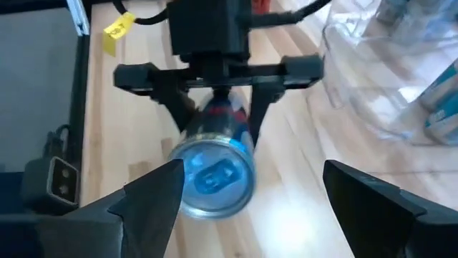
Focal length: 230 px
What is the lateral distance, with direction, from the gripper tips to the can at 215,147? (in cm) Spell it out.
Left by two centimetres
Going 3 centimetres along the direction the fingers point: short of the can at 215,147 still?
No
